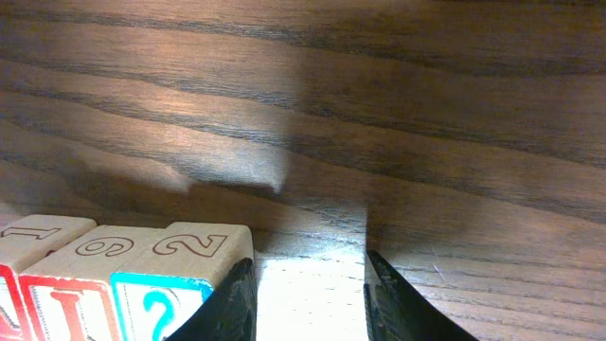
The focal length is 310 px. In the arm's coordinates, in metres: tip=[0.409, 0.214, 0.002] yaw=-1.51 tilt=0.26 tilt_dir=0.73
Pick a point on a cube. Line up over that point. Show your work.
Cube: pixel (66, 289)
Where the gripper would land: (303, 266)
Gap right in the picture: about -0.061 m
Gap up in the picture: about 0.005 m (as if seen from straight overhead; perspective puts the point's pixel below the landing spot)
Picture right, in the arm's axes = (cos(yaw), sin(yaw)) = (cos(-1.51), sin(-1.51)) = (0.061, -0.998)
Picture up, in the arm's axes = (-sin(yaw), cos(yaw)) = (0.998, 0.061)
Move = gap right * picture right + gap up * picture up = -0.061 * (0.061, -0.998) + 0.005 * (0.998, 0.061) = (0.001, 0.061) m
Target = tip + move = (0.409, 0.214) + (0.001, 0.061) = (0.410, 0.275) m
Length of the move = sqrt(0.001^2 + 0.061^2) = 0.061 m
Lined up to begin with (within 0.02 m)? 0.061 >= 0.02, so no
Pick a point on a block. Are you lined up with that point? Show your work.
Block: pixel (165, 282)
Where the gripper would land: (303, 266)
Gap right in the picture: about -0.032 m
Gap up in the picture: about 0.009 m (as if seen from straight overhead; perspective puts the point's pixel below the landing spot)
Picture right, in the arm's axes = (cos(yaw), sin(yaw)) = (cos(-1.51), sin(-1.51)) = (0.061, -0.998)
Picture up, in the arm's axes = (-sin(yaw), cos(yaw)) = (0.998, 0.061)
Move = gap right * picture right + gap up * picture up = -0.032 * (0.061, -0.998) + 0.009 * (0.998, 0.061) = (0.007, 0.032) m
Target = tip + move = (0.409, 0.214) + (0.007, 0.032) = (0.416, 0.246) m
Length of the move = sqrt(0.007^2 + 0.032^2) = 0.033 m
Lined up (within 0.02 m)? 0.033 >= 0.02, so no
